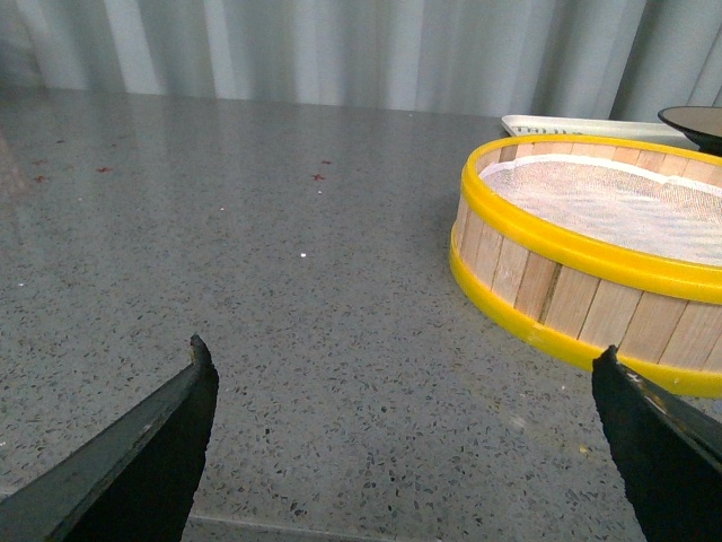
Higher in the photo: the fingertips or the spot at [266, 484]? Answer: the fingertips
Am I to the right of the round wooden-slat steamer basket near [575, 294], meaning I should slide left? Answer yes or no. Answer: no
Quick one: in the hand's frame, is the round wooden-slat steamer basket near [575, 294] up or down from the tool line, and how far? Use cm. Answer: down 4.7cm
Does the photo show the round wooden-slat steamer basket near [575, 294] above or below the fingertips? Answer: above
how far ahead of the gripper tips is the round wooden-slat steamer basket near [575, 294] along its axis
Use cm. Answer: 10.7cm
